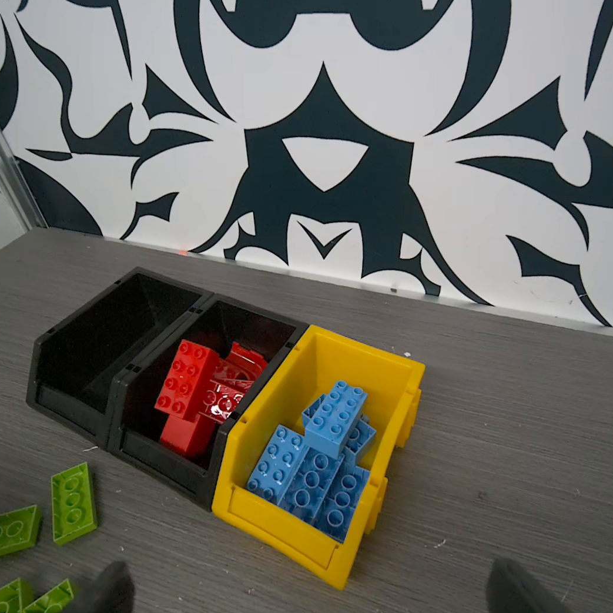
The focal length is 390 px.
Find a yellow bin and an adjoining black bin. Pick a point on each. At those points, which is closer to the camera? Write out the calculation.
Yellow bin: at (329, 359), depth ≈ 40.1 cm
Adjoining black bin: at (227, 320), depth ≈ 45.2 cm
Comparison: 40.1 < 45.2
Closer to the camera: yellow bin
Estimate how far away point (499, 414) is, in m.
0.42
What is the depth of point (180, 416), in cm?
33.7
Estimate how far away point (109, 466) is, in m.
0.39
